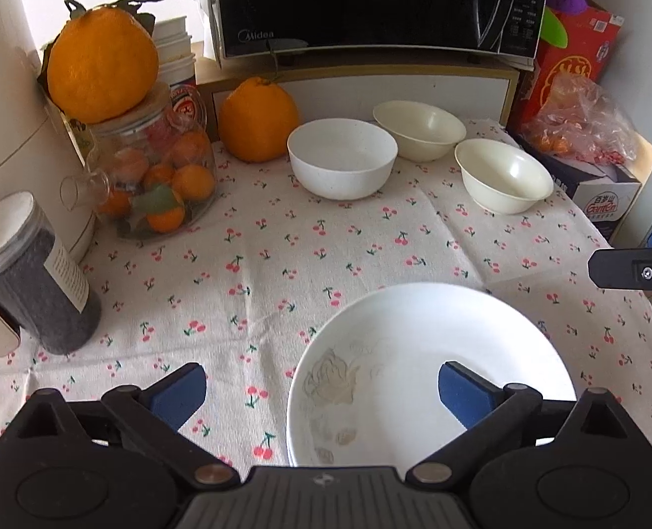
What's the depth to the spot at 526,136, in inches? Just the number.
26.1
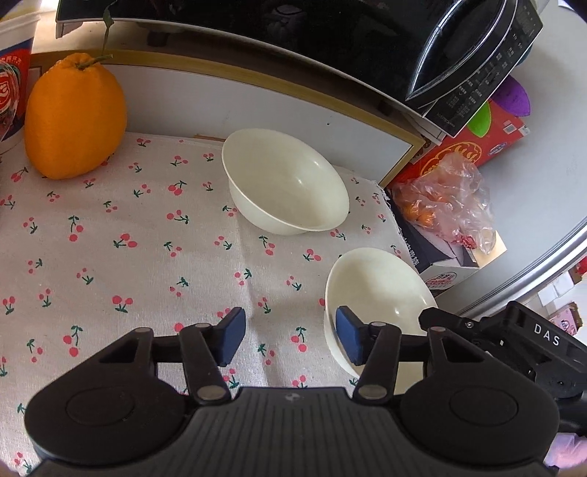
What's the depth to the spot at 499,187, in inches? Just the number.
21.3
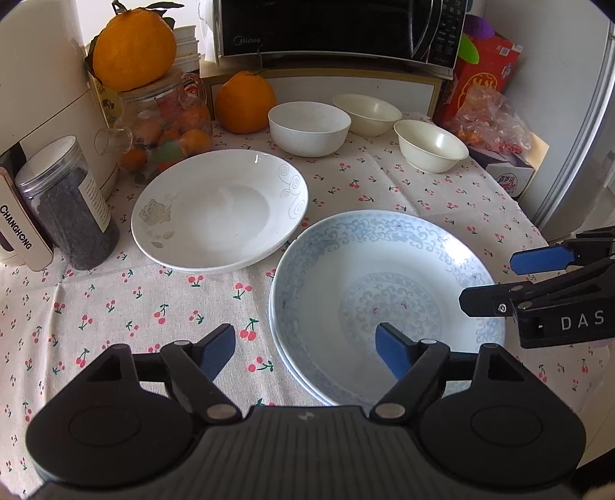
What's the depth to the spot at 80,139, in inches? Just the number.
8.2
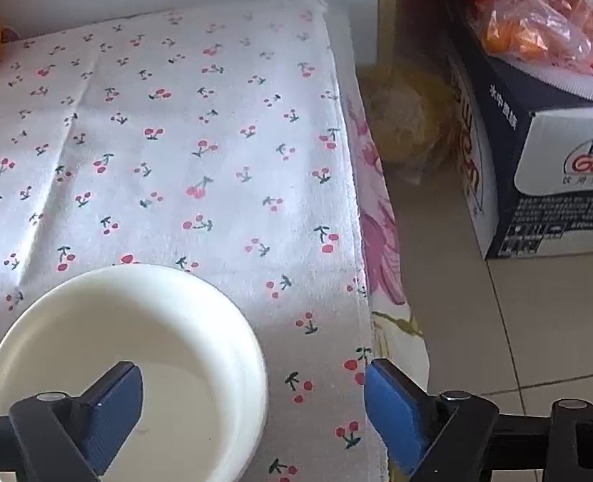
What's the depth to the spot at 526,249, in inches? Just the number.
24.9
